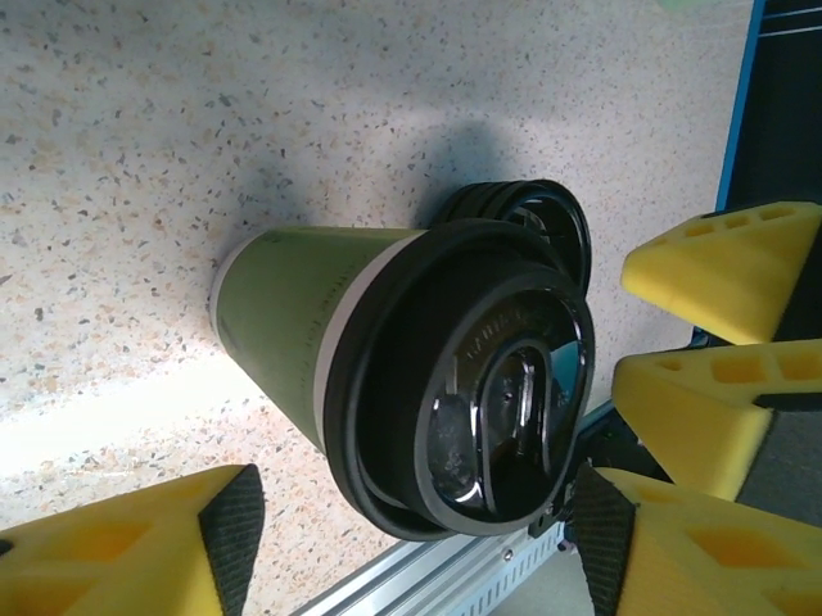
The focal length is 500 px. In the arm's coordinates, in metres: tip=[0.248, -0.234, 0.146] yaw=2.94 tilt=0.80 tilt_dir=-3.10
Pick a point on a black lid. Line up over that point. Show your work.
Black lid: at (450, 420)
Spot straight below the gripper: (332, 434)
Error right in the image ≈ 0.025 m
Error up in the image ≈ -0.001 m
Image right, in the arm's axes = (cos(yaw), sin(yaw)) = (cos(2.94), sin(2.94)) = (-0.980, 0.200)
Image up, in the arm's axes = (-sin(yaw), cos(yaw)) = (-0.200, -0.980)
Move = error right · image right + error up · image up = 0.025 · (-0.980, 0.200) + (-0.001) · (-0.200, -0.980) = (-0.024, 0.006) m
Goal = tip + move = (0.248, -0.234) + (-0.024, 0.006) = (0.224, -0.228) m
Length of the move = √((-0.024)² + 0.006²) = 0.025 m
Lined up before moving (within 0.02 m)? 0.025 ≥ 0.02, so no
